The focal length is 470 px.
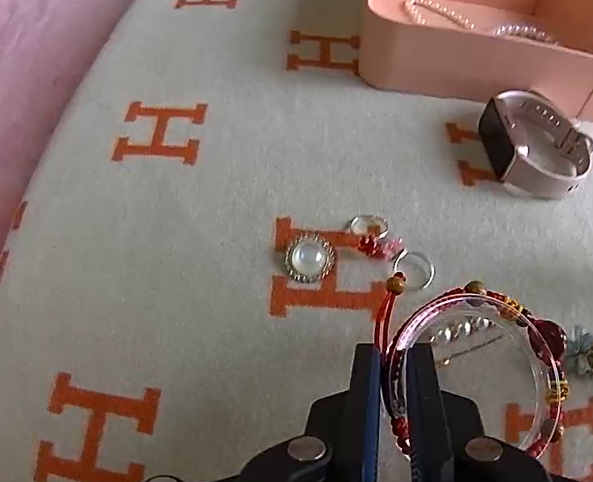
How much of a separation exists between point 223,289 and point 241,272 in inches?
0.41

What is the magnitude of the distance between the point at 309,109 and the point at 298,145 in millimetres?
27

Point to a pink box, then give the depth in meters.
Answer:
[402,47], 0.223 meters

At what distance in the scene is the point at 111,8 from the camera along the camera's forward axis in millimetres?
532

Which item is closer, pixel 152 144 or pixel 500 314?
pixel 500 314

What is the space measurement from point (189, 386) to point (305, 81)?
0.567ft

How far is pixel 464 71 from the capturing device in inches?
9.08

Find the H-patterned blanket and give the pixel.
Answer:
(205,229)

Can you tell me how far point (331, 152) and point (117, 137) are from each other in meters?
0.113

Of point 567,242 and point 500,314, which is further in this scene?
point 567,242

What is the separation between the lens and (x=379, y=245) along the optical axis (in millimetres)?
191

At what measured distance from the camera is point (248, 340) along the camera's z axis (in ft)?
0.564

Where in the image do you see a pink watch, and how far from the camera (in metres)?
(538,145), 0.228 metres

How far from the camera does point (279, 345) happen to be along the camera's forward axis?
0.562 feet

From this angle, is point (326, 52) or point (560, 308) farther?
point (326, 52)

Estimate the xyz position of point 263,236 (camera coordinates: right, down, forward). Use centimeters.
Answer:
(-1.4, -0.2, 19.7)

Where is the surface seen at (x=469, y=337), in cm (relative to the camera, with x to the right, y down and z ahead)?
(6.6, 3.8, 17.0)

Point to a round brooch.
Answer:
[309, 259]

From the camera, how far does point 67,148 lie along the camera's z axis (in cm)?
22.6

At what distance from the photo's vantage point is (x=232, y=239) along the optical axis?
0.642 feet

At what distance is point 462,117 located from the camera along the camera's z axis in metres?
0.239

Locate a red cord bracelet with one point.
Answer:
(536, 335)
